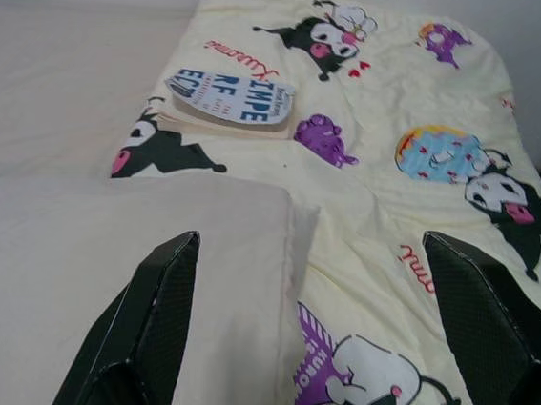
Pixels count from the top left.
Tell me the distance from the viewpoint to point x=390, y=232. Report lengths in millimeters.
The depth is 508 millimetres.
is the camera less than 1400 millimetres away from point x=482, y=121
True or false?
True
checking depth order, point x=365, y=378 or point x=399, y=206 nearer the camera?
That would be point x=365, y=378.
